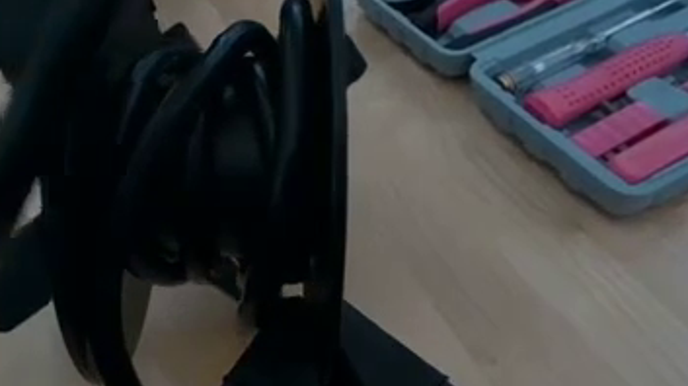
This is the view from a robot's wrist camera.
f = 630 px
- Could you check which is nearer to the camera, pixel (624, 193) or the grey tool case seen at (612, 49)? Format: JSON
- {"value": "pixel (624, 193)"}
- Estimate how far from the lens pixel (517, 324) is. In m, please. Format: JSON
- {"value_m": 0.295}
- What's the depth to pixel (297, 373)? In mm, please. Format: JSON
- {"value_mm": 75}
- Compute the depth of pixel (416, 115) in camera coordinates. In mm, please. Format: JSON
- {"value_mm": 390}
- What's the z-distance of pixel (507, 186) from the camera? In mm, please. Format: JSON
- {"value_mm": 349}
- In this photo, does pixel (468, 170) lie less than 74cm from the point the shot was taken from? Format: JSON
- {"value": true}
